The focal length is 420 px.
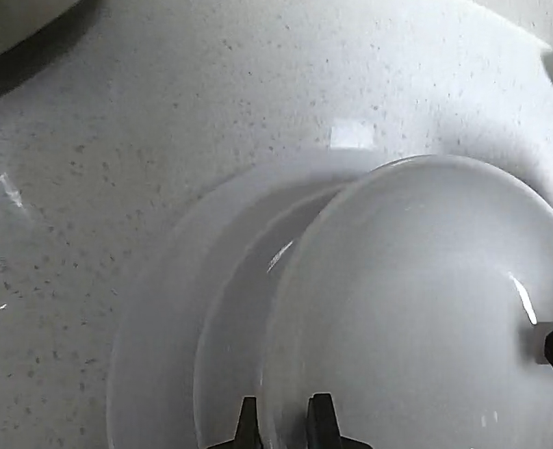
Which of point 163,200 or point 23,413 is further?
point 163,200

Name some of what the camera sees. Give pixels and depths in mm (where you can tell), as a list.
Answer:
- smaller white plate (230,330): 163 mm
- white deep plate (436,302): 159 mm
- white counter (230,68): 231 mm
- large flat white plate (156,357)

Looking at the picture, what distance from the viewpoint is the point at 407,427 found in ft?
0.455

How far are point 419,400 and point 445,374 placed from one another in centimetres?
1.7

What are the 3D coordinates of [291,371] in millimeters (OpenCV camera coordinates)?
(4, 43, 119)

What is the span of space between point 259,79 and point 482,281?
0.159 m

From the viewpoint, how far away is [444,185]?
6.23 inches

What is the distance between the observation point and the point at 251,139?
0.672ft

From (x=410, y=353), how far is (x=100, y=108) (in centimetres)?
18.7

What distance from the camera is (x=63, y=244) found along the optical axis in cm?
16.4

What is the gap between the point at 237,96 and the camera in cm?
21.9

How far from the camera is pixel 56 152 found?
0.182m

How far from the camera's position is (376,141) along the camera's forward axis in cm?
22.2

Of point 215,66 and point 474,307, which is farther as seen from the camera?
point 215,66

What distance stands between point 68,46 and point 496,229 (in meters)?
0.259

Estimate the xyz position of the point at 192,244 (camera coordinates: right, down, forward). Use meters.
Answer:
(-0.035, 0.008, 0.175)

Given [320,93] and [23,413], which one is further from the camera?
[320,93]

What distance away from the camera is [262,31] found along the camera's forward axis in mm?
258
